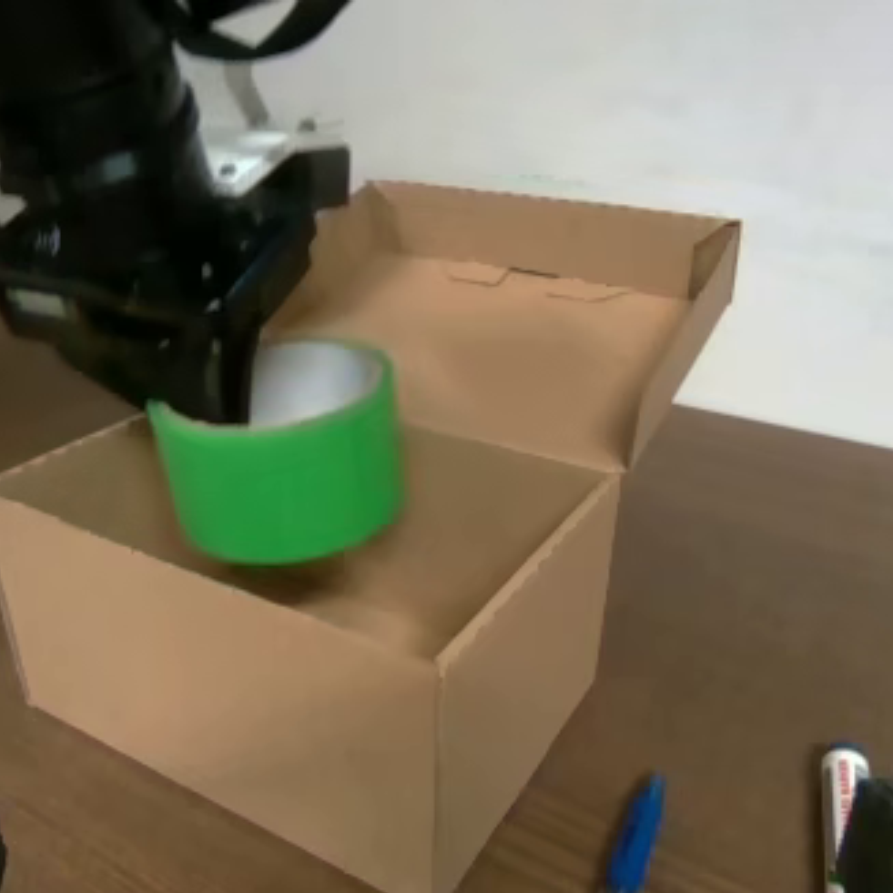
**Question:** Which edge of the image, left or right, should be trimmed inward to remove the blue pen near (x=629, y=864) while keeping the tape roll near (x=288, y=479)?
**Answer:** Right.

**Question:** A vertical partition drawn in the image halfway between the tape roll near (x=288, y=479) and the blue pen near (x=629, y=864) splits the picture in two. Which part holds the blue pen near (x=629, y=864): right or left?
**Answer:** Right.

